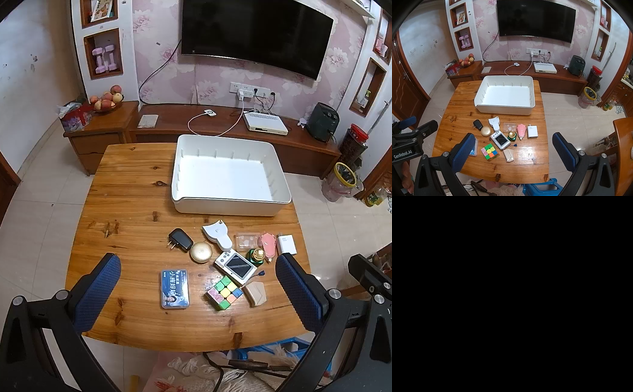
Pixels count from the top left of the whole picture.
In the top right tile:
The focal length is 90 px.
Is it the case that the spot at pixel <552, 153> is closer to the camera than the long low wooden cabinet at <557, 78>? Yes
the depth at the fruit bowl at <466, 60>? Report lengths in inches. 43.5
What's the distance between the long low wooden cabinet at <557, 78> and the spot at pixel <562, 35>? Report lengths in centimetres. 66.6
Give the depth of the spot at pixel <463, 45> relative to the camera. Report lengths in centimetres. 107.8
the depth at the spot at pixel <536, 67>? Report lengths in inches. 46.9
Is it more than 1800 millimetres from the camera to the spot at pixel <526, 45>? No
